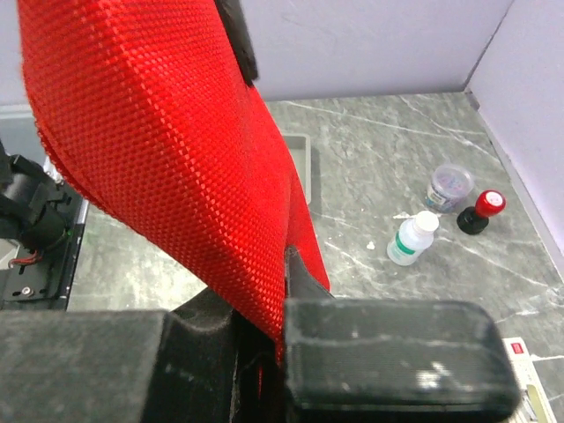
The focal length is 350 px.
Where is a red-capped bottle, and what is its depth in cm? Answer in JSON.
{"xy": [472, 220], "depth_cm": 52.3}
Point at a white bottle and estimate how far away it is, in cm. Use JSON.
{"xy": [414, 237], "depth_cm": 44.8}
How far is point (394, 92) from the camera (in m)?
0.72
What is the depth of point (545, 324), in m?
0.47
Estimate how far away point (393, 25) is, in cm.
59.4
